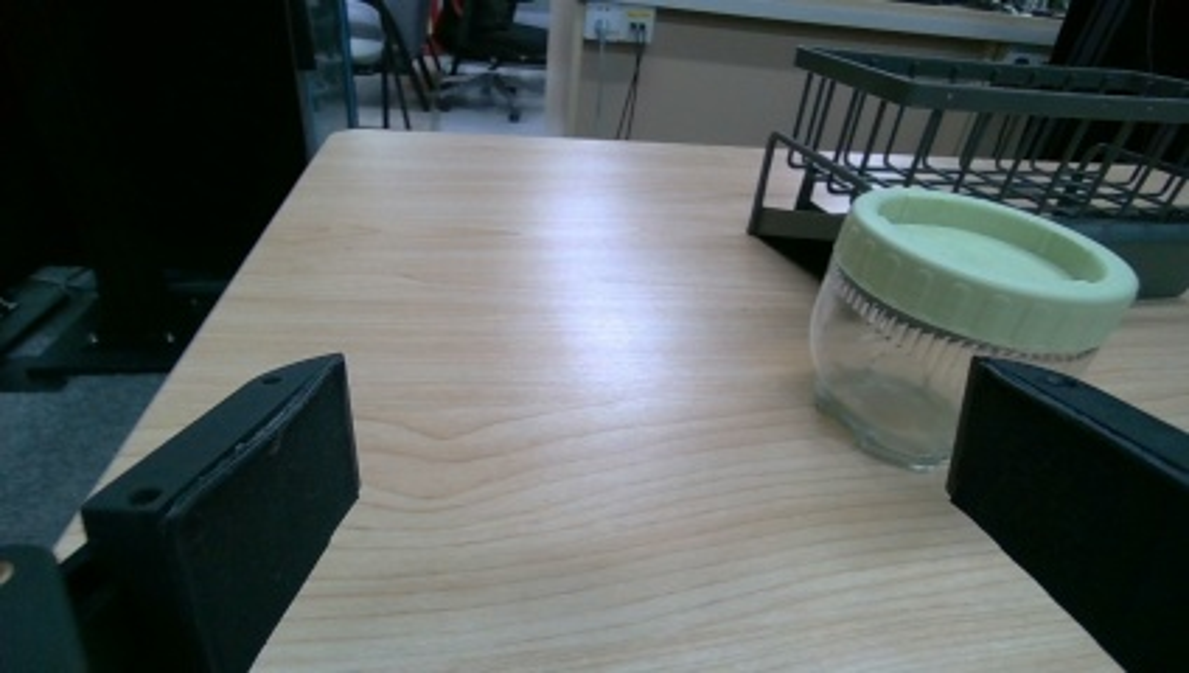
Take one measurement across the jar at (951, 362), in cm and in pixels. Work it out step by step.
Physical span: about 9.7 cm
Opposite edges: (914, 466), (1009, 205)
Span in the image = sqrt((1009 - 914)^2 + (466 - 205)^2) = 278 px
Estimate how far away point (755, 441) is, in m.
0.207
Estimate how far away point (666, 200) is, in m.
0.394
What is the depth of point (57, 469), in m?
0.965
